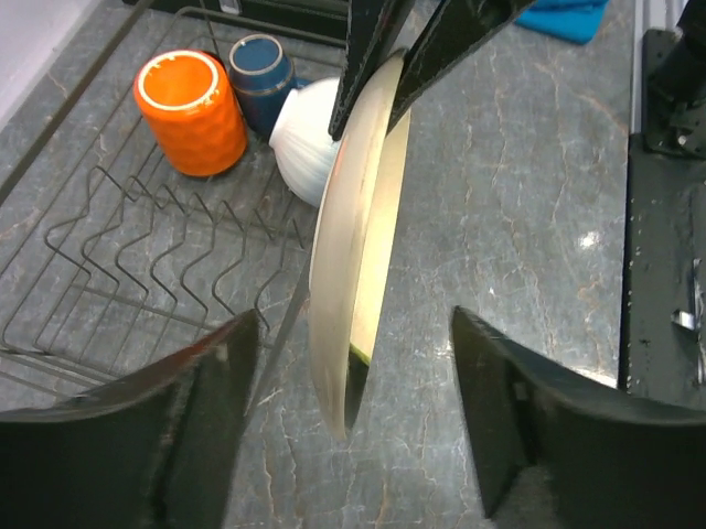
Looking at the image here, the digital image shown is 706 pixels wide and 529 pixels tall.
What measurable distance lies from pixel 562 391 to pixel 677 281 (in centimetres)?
44.2

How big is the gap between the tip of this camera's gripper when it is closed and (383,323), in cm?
26.3

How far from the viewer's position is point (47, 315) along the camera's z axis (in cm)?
40.5

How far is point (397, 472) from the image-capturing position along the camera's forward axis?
358 millimetres

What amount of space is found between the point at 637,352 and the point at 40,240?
597mm

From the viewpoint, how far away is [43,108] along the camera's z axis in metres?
0.510

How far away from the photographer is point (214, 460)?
0.102m

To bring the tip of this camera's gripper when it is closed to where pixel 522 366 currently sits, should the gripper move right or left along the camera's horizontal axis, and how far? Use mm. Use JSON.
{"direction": "right", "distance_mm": 37}

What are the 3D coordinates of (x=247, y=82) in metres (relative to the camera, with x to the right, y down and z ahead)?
(-0.104, -0.172, 0.403)

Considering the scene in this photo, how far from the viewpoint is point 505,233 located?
0.446 meters

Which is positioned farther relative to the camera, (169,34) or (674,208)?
(169,34)

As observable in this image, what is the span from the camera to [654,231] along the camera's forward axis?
445 mm

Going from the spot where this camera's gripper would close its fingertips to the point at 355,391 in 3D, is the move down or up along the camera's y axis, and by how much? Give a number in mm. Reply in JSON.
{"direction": "down", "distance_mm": 36}

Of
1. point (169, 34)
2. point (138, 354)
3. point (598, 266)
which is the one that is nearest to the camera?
point (138, 354)

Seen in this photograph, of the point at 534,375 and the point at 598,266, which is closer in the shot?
the point at 534,375

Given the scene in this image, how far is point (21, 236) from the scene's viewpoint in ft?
1.454

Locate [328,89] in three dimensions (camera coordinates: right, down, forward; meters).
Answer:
(-0.026, -0.146, 0.356)

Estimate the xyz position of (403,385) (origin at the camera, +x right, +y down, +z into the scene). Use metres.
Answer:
(0.039, 0.107, 0.386)

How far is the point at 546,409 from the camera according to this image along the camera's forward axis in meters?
0.073

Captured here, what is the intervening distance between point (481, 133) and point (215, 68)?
0.293 m

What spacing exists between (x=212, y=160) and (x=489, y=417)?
396mm

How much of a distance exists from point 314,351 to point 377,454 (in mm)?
275

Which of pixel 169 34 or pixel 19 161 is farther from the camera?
pixel 169 34

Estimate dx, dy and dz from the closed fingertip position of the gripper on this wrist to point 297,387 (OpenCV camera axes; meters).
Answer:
(-0.054, 0.090, 0.236)

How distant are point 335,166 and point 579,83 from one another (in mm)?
531

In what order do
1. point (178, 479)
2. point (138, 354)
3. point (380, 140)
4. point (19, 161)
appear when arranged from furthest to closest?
point (19, 161) > point (138, 354) > point (380, 140) > point (178, 479)

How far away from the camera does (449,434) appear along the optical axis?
1.214 ft
